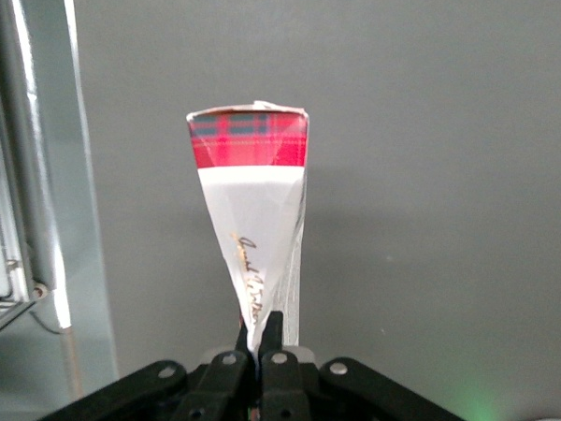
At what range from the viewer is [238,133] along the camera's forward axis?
0.443ft

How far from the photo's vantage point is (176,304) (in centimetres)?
50.7

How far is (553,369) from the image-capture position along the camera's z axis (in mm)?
533

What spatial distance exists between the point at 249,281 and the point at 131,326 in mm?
456

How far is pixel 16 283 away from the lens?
1.222 meters

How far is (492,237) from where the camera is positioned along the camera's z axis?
475 millimetres

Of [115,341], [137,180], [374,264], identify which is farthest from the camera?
[115,341]

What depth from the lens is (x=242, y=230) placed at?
0.442 feet

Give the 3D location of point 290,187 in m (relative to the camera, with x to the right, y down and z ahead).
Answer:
(0.004, -0.009, 0.136)

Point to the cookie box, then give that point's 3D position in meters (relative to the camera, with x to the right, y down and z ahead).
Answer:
(251,202), at (-0.011, -0.003, 0.135)

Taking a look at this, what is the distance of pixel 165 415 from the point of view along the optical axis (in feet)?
0.357

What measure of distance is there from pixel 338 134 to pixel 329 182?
0.200 ft

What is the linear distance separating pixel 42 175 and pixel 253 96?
109.7cm

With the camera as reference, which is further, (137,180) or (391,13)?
(137,180)

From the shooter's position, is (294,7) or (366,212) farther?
(366,212)

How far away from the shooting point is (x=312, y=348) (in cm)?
52.7

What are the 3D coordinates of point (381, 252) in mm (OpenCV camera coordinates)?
(136, 56, 484)

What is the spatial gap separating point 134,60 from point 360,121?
27.3 centimetres
